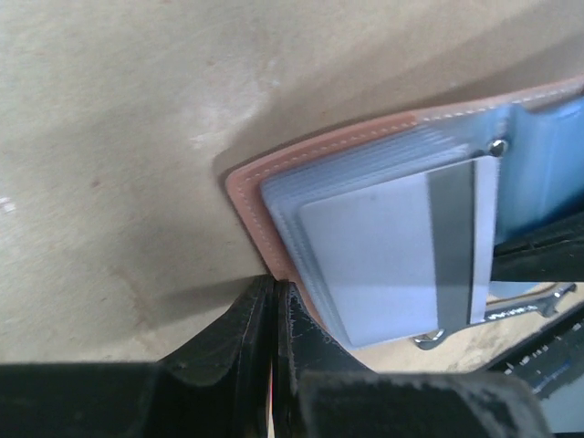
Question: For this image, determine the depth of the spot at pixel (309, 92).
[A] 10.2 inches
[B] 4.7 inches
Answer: [B] 4.7 inches

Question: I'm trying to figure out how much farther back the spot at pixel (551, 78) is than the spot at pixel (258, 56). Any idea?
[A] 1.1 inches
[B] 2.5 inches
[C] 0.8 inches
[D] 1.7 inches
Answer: [B] 2.5 inches

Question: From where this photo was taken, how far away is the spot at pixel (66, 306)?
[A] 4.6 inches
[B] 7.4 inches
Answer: [A] 4.6 inches

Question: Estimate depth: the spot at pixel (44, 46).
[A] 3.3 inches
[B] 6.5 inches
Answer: [A] 3.3 inches

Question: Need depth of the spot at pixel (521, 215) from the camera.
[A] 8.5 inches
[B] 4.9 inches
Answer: [B] 4.9 inches

